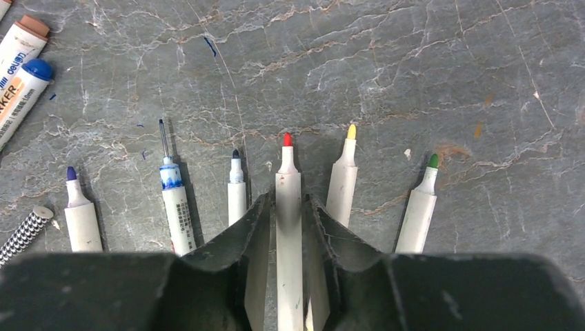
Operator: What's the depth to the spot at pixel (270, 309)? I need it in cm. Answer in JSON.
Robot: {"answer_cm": 16.1}
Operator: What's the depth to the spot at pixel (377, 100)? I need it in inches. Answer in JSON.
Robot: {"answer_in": 6.0}
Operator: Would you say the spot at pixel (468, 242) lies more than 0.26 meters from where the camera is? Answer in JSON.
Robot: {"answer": false}
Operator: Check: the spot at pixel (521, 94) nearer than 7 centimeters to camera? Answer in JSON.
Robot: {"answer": false}
